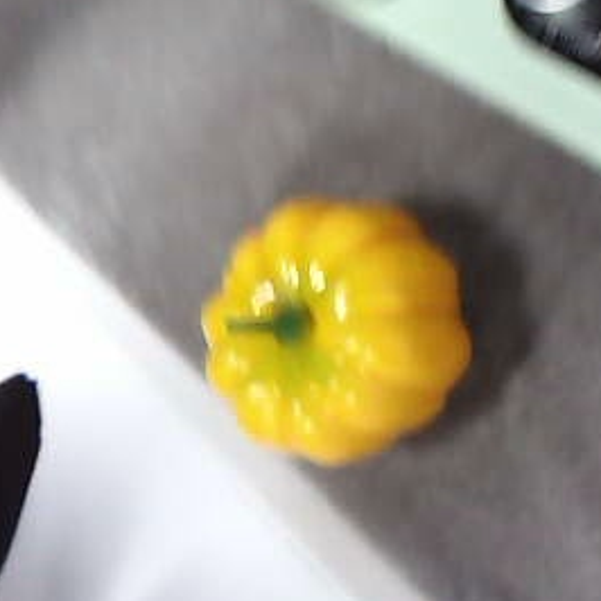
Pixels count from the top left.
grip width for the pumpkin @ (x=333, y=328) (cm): 8
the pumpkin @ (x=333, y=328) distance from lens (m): 0.30
